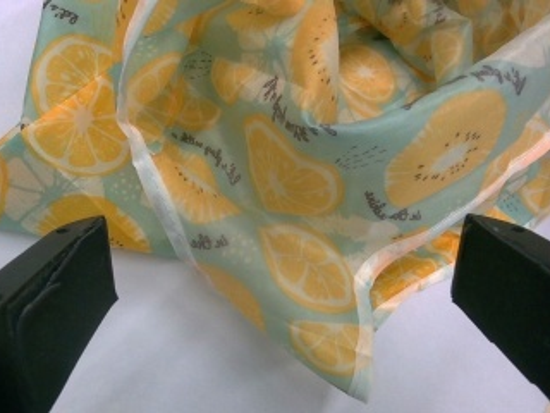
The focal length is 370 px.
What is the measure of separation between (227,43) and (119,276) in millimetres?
110

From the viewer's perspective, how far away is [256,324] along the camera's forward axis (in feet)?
0.461

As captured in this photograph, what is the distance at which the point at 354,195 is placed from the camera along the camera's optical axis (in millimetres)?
137

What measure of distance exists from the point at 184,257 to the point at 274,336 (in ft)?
0.146

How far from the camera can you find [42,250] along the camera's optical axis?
0.233 ft

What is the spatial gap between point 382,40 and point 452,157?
12.3 centimetres

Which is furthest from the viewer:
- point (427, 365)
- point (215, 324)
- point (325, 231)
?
point (427, 365)

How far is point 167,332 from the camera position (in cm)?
16.4

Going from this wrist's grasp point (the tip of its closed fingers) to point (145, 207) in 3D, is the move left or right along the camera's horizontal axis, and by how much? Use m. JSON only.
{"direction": "left", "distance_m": 0.056}

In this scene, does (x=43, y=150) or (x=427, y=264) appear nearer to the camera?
(x=43, y=150)

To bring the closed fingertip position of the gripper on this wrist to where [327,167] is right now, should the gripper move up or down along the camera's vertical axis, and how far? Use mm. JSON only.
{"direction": "up", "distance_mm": 21}

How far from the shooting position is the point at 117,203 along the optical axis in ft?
0.498

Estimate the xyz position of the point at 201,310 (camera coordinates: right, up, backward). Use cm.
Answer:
(-3.4, -4.9, -17.3)

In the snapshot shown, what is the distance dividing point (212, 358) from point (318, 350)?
2.29 inches

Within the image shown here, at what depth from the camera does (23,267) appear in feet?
0.213

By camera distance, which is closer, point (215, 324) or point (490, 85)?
point (490, 85)

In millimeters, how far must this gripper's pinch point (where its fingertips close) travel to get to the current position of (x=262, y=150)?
38

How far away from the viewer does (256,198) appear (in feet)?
0.482

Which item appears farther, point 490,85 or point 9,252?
point 9,252

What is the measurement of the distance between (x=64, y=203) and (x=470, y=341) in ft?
0.725

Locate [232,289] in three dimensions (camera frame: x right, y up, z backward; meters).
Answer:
(-0.016, -0.031, -0.139)

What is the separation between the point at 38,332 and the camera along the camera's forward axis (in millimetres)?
61

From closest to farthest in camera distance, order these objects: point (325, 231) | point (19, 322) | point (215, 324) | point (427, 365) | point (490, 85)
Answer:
point (19, 322) → point (490, 85) → point (325, 231) → point (215, 324) → point (427, 365)

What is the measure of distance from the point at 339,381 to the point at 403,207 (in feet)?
0.220

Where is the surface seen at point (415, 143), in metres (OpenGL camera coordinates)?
(0.045, 0.020, -0.125)

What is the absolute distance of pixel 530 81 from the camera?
13.5 cm

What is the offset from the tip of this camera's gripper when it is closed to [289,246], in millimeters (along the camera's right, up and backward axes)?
(5, -8, -28)
